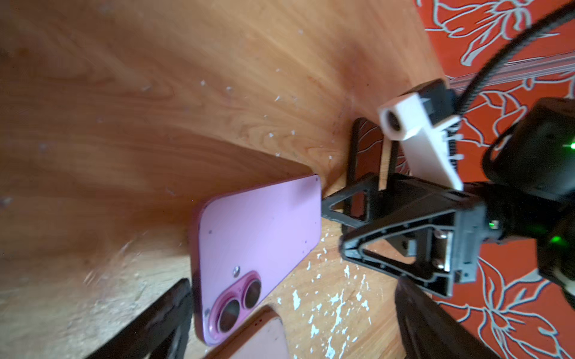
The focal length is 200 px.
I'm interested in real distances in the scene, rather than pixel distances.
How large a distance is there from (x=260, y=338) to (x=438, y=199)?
0.564 feet

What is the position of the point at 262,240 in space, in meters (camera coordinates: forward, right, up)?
(0.132, -0.019, -0.041)

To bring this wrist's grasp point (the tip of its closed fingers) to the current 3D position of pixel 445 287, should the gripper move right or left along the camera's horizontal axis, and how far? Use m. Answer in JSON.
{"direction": "right", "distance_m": 0.108}

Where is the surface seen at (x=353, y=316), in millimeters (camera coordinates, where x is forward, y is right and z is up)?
(293, 88, -196)

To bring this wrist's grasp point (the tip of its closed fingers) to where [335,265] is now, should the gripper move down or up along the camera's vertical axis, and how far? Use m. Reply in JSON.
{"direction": "down", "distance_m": 0.059}

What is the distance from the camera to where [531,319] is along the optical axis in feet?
1.765

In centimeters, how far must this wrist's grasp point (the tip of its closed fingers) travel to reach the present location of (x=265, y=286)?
4.8

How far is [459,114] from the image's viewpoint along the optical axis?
6.64 inches

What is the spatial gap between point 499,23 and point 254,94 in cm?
64.9

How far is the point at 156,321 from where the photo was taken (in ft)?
0.251

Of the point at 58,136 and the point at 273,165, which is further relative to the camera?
the point at 273,165

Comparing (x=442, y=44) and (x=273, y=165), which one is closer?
(x=273, y=165)

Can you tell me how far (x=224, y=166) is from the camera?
0.491 feet

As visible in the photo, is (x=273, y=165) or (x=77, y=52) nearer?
(x=77, y=52)

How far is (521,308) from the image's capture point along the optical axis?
553mm

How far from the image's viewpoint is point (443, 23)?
1.588 ft

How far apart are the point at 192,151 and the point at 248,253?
0.073 metres

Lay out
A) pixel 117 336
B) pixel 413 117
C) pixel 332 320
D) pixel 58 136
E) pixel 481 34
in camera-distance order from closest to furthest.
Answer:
pixel 117 336, pixel 58 136, pixel 413 117, pixel 332 320, pixel 481 34

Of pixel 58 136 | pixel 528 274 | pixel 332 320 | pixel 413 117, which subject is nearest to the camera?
pixel 58 136

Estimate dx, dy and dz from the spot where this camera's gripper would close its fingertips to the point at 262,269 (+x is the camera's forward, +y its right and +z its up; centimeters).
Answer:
(3.7, -1.9, -0.8)

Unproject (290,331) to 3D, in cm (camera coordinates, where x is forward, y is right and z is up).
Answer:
(20.6, -0.1, -15.2)

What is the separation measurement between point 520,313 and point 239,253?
33.59 inches

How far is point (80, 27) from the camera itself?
97mm

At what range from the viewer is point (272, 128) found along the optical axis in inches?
7.03

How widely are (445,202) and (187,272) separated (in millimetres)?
181

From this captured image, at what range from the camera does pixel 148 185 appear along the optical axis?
0.119m

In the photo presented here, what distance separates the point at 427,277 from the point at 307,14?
238mm
